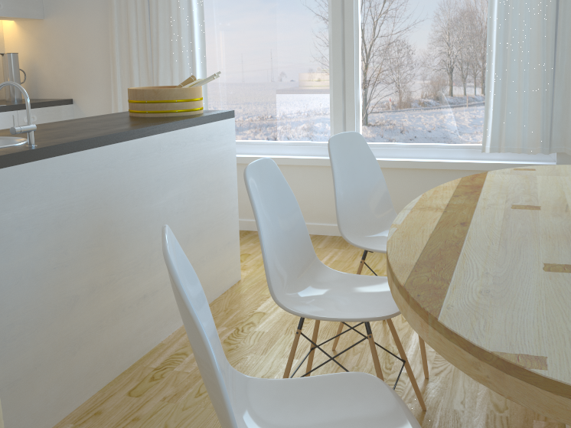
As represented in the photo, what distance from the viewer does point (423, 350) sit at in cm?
263

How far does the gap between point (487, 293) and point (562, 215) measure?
2.57ft

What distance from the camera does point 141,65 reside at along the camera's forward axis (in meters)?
4.83

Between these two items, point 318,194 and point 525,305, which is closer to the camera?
point 525,305

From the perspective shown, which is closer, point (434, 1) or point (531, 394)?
point (531, 394)

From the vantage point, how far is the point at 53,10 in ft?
16.6

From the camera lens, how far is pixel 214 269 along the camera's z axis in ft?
11.6

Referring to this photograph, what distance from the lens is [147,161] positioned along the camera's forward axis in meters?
2.85

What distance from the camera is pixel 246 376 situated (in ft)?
5.30

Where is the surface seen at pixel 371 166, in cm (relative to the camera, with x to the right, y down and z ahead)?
(38, -21, 299)

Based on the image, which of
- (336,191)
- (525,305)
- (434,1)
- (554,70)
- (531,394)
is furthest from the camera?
(434,1)

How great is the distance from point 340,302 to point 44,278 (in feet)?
3.22

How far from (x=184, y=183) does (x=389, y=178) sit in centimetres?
176

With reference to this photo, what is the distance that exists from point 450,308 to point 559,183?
1434 mm

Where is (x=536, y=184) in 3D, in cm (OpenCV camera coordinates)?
(95, -11, 253)

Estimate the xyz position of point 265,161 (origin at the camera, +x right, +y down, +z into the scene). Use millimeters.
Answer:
(-67, -174, 2222)

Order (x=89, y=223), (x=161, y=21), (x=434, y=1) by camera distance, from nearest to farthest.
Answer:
(x=89, y=223)
(x=434, y=1)
(x=161, y=21)

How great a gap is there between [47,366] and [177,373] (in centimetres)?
57

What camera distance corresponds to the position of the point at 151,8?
469 cm

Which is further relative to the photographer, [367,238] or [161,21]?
[161,21]

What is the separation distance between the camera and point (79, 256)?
246 centimetres

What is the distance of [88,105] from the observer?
515cm

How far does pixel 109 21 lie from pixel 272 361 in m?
3.10
